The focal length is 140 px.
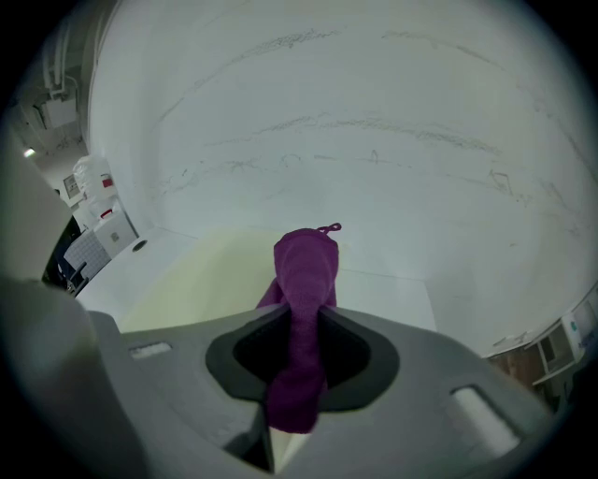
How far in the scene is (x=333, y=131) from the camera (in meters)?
0.127

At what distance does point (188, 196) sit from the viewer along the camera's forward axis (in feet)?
0.865

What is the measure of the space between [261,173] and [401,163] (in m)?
0.171

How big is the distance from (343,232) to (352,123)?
132 millimetres

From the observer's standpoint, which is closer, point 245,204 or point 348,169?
point 348,169

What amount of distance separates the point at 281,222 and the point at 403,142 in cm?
18.6

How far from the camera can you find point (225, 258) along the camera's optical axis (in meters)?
0.257

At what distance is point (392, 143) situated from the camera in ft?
0.373

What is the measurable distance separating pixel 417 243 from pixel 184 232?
0.551 metres

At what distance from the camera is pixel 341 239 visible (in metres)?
0.200

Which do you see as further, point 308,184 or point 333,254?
point 308,184

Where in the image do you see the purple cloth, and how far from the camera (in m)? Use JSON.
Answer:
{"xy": [303, 282], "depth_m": 0.102}

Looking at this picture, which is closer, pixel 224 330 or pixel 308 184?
pixel 224 330

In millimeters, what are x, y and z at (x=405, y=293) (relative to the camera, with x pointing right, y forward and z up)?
(162, 179, -87)

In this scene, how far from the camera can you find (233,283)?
0.220 meters

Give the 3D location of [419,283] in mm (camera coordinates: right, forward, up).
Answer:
(196, 187, -77)

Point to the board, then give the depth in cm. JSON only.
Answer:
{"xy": [206, 270], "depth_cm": 24.9}

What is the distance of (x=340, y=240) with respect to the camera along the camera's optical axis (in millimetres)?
201

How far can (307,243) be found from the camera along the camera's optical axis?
0.117m
